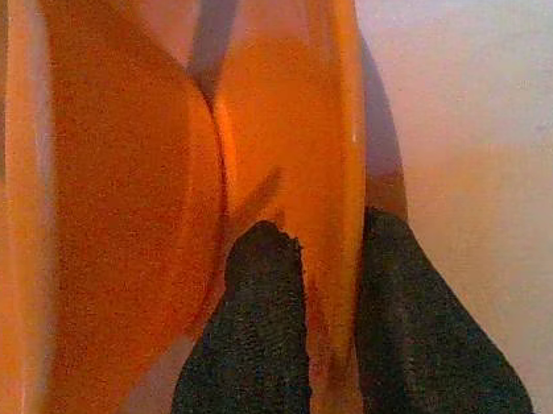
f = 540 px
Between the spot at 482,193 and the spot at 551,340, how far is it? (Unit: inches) Around 1.1 inches.
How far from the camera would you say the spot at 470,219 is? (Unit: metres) 0.100 metres, roughly.
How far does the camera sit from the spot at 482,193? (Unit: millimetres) That's 99 millimetres.
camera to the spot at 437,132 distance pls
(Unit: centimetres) Approximately 10.7 centimetres.
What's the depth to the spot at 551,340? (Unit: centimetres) Roughly 8.9 centimetres.
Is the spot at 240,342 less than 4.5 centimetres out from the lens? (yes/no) no
